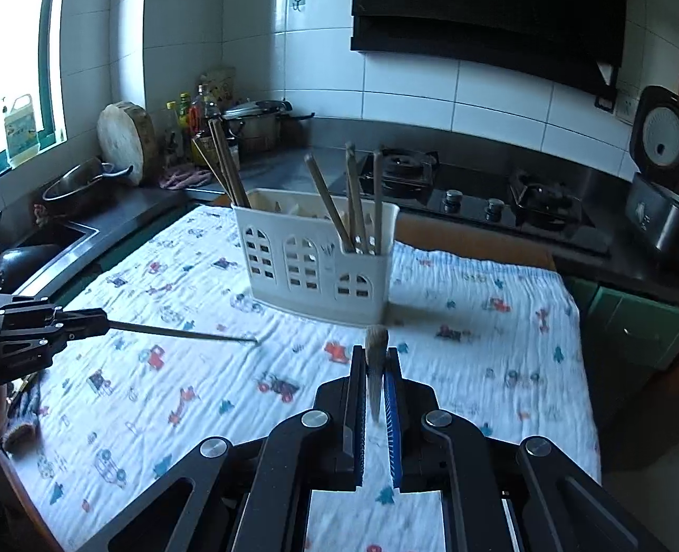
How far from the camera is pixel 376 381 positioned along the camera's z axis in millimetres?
115

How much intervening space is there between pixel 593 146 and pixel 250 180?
1147 mm

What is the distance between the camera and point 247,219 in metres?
0.370

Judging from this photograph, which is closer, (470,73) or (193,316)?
(193,316)

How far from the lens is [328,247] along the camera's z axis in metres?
0.350

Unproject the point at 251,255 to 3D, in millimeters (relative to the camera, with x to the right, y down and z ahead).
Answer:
(-112, -25, 404)

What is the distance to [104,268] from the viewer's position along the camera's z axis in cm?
67.2

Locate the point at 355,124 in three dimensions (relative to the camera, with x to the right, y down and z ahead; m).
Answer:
(0.048, -0.554, 1.095)

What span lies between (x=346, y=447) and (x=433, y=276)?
444 mm

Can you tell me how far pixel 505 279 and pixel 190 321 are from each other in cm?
48.5

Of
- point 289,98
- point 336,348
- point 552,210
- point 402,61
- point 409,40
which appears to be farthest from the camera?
point 289,98

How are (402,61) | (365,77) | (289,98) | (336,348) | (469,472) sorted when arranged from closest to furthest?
(469,472), (336,348), (402,61), (365,77), (289,98)

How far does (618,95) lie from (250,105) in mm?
1303

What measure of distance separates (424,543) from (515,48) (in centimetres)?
115.8

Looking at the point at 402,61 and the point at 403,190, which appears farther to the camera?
the point at 402,61

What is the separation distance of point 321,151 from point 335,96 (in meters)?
0.223

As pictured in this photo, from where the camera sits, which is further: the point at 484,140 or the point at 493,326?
the point at 484,140

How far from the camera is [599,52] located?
0.565 m

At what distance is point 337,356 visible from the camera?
36.7cm

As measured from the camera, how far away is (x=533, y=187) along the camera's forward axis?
74.5 centimetres

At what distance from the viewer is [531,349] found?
14.24 inches

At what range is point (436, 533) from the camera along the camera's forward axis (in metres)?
0.197

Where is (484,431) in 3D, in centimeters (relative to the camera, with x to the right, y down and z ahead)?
(14.1, 15.6, 27.4)
